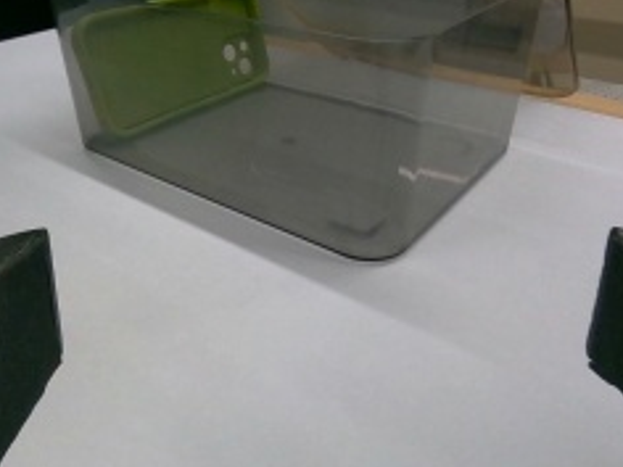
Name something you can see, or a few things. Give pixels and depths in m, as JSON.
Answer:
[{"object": "green phone case", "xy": [170, 51], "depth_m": 0.265}, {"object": "box", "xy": [296, 83], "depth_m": 0.230}]

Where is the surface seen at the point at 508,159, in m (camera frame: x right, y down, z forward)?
(0.116, -0.044, 0.347)

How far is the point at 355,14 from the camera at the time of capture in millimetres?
387

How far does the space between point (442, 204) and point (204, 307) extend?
5.00 inches

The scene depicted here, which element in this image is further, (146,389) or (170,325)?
(170,325)

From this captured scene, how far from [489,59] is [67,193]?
0.748ft

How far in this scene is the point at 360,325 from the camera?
226 mm

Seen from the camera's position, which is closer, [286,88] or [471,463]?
[471,463]

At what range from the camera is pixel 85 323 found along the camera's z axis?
8.77 inches

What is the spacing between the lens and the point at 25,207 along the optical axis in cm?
29.4

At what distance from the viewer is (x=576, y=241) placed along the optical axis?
0.277 metres

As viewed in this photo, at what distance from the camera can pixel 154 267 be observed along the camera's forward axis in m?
0.253

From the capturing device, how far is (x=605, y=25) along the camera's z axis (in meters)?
1.314

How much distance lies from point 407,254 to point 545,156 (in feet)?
0.454

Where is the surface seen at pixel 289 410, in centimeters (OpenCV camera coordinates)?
(-0.8, 5.8, 19.1)

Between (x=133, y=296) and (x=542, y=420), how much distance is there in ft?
0.523

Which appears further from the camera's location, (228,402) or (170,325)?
(170,325)

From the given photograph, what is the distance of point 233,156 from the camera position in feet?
0.900
